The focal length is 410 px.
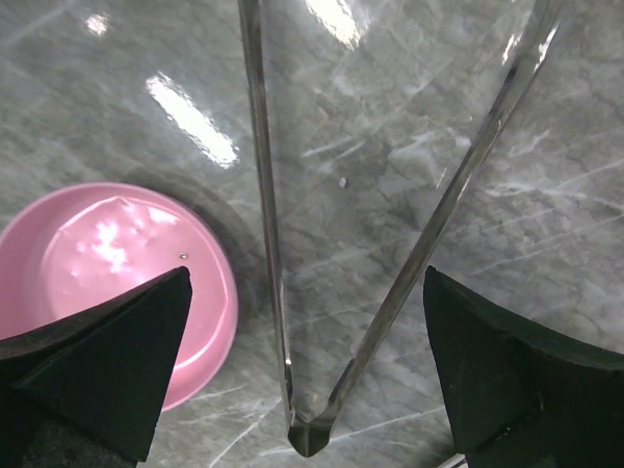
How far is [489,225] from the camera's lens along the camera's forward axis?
193 millimetres

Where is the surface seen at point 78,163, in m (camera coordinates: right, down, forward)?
(-0.114, -0.034, 0.200)

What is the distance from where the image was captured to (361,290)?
0.686ft

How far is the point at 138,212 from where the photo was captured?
0.649 feet

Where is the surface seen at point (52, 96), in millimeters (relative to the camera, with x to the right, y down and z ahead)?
(-121, -64, 190)

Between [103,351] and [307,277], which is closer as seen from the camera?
[103,351]

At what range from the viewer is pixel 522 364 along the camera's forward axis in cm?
7.6

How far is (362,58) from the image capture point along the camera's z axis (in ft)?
0.573

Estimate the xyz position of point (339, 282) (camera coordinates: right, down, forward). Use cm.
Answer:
(1.4, 2.5, 20.9)

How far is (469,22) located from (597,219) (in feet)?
0.357

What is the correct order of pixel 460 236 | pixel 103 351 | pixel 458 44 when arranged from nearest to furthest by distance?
pixel 103 351
pixel 458 44
pixel 460 236

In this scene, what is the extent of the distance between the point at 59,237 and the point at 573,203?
24.6 centimetres

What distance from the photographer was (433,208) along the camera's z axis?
193 mm

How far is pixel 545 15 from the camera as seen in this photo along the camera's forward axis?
0.536ft

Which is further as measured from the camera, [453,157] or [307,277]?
[307,277]

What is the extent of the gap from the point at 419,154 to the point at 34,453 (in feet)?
0.548

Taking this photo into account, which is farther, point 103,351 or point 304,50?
point 304,50

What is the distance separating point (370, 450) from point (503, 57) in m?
0.220

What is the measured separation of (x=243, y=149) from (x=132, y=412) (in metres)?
0.121

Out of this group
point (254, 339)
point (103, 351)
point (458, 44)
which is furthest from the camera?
point (254, 339)

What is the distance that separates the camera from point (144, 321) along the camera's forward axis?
114mm

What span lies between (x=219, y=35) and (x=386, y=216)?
0.110m

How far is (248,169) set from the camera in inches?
7.63
